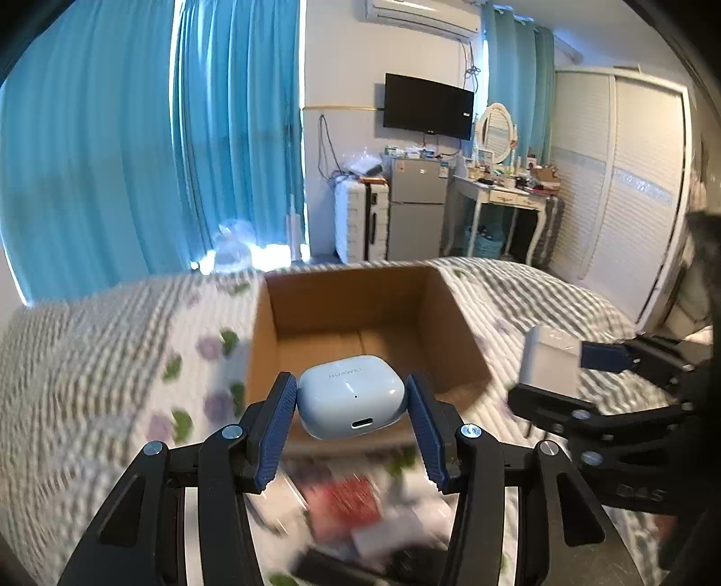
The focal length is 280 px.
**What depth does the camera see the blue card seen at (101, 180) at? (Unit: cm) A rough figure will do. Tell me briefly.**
There isn't a blue card in this view.

**Give the pixel coordinates of a pale blue earbud case.**
(350, 396)

**Locate a red patterned card and estimate the distance from the camera (cm).**
(352, 501), 24cm

**How far away from the viewer does the open cardboard box seen at (374, 311) sit? (Unit: cm) A rough figure will do. Answer in a sentence.**
Relative to the camera, the open cardboard box seen at (374, 311) sits at a depth of 39cm.

